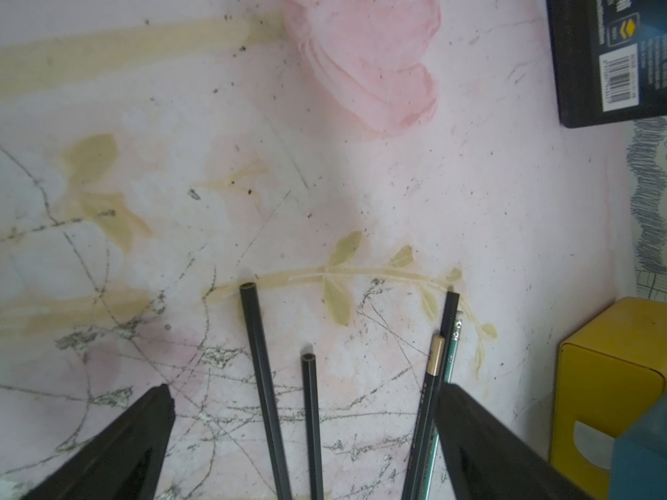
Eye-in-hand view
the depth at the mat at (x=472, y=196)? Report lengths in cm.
Roughly 21.7 cm.
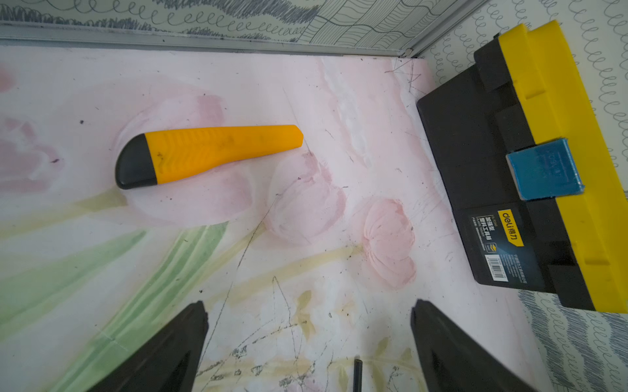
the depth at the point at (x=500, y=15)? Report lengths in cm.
Roughly 41.3 cm.
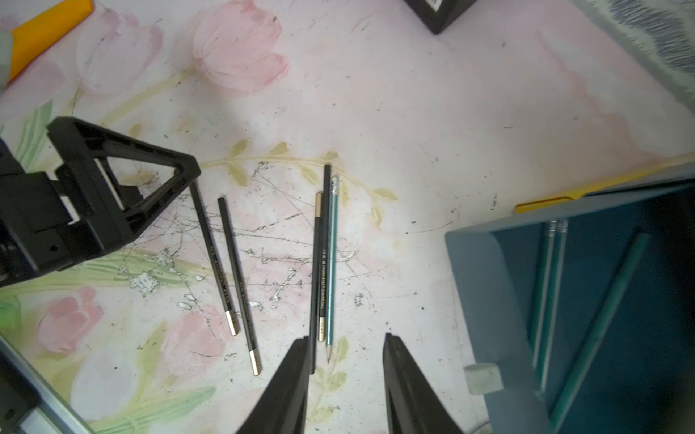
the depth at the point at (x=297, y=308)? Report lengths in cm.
Roughly 26.1 cm.
